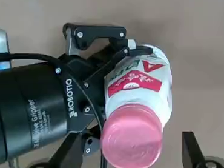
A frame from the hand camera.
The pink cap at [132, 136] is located 0.8 centimeters from the end effector's fingertips.
